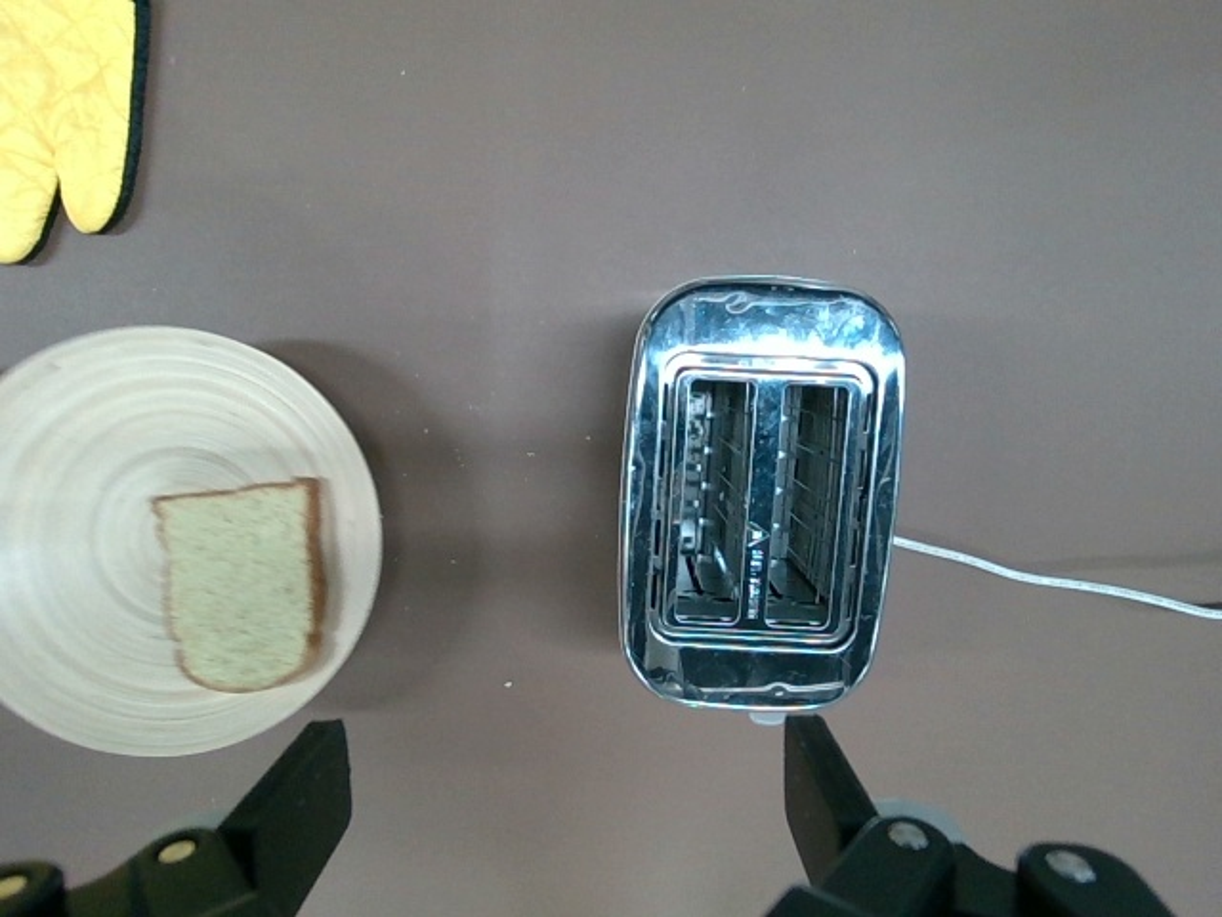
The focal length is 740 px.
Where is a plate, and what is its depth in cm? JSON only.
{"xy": [121, 419], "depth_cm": 57.4}
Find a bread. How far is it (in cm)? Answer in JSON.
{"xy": [243, 554], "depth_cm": 57.3}
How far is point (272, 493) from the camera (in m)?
0.56
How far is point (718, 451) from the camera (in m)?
0.43
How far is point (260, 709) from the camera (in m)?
0.59
